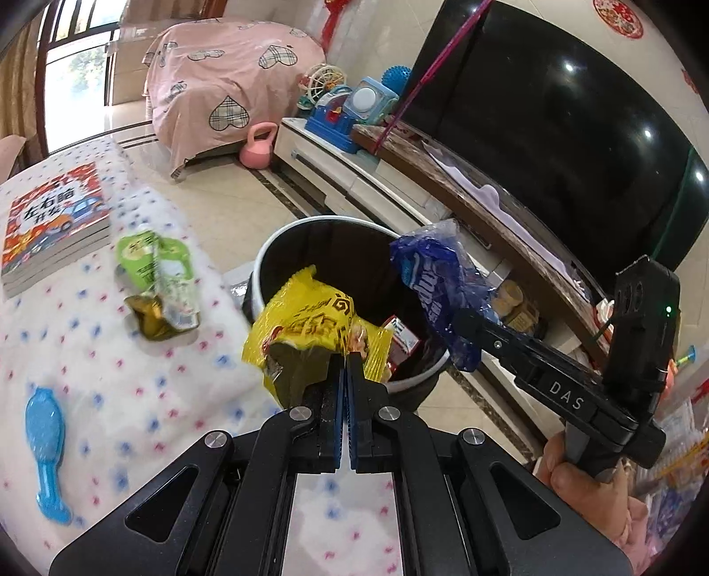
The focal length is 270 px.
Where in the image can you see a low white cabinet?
(355,182)

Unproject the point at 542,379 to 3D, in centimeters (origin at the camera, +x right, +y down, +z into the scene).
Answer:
(9.5, 4.2, 9.8)

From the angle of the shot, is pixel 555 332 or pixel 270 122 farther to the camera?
pixel 270 122

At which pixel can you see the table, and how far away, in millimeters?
(146, 399), 149 millimeters

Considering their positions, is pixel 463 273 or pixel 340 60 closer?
pixel 463 273

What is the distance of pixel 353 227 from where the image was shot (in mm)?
312

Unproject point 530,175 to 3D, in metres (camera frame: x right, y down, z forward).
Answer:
(0.630, -0.386, 0.690)

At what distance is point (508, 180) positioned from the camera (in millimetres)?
754

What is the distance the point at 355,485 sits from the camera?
0.520 feet

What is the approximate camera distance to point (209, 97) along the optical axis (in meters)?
0.899

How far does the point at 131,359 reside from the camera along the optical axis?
161 millimetres

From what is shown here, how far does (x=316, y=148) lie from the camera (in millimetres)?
1048

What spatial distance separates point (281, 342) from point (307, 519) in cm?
13.4

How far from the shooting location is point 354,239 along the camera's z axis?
321mm

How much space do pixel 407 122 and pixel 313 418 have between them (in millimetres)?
1151

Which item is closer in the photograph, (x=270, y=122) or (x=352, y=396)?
(x=352, y=396)

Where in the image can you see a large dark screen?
[554,133]

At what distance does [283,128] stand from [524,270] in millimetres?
1194

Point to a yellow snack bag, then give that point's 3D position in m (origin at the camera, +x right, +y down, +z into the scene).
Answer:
[310,328], at (-0.012, 0.015, 0.110)

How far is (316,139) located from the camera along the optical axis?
1.033 m

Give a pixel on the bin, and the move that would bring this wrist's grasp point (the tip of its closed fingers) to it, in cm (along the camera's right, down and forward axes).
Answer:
(284, 235), offset (-5.6, -9.0, 13.6)

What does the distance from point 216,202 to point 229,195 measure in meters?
0.082
